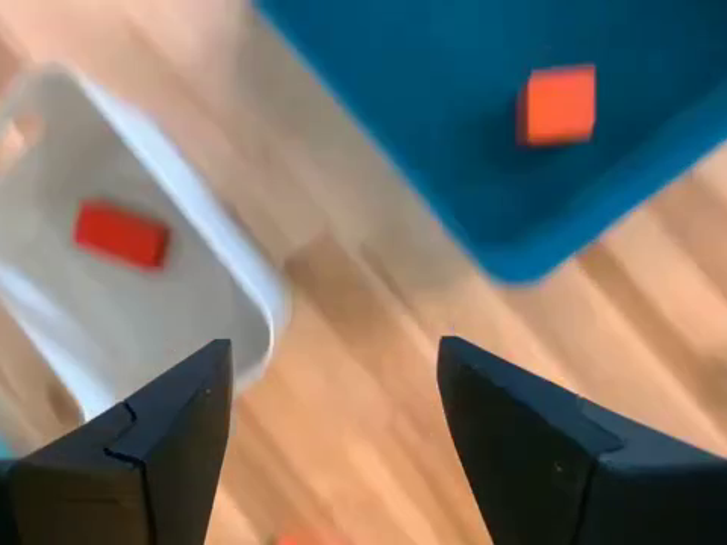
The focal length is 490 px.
To set a cup at the far left of the pair in the image, next to which object should it go, the orange block at x=555, y=112 or the red block at x=127, y=236?
the red block

With y growing downward, would a filter keeping objects whose y is smaller than the y of the orange block at x=555, y=112 keep the red block at x=127, y=236?
no

Should the camera pan right to bring the red block at x=127, y=236 to the centre of the shot?
no

Using top-left origin pixel coordinates, which of the orange block at x=555, y=112 or the red block at x=127, y=236 has the maximum vertical coordinate?
the red block

